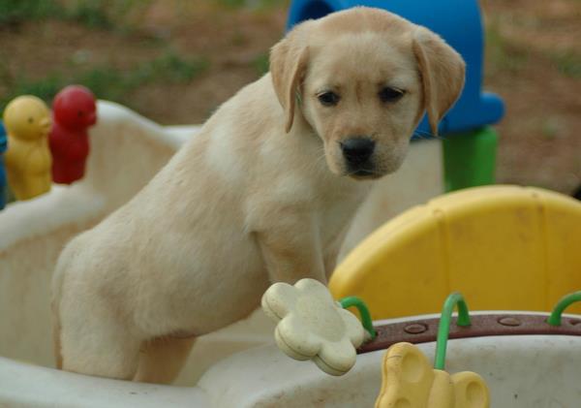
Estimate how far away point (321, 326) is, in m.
3.354
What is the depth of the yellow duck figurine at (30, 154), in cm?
385.5
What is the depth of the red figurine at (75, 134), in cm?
389.3
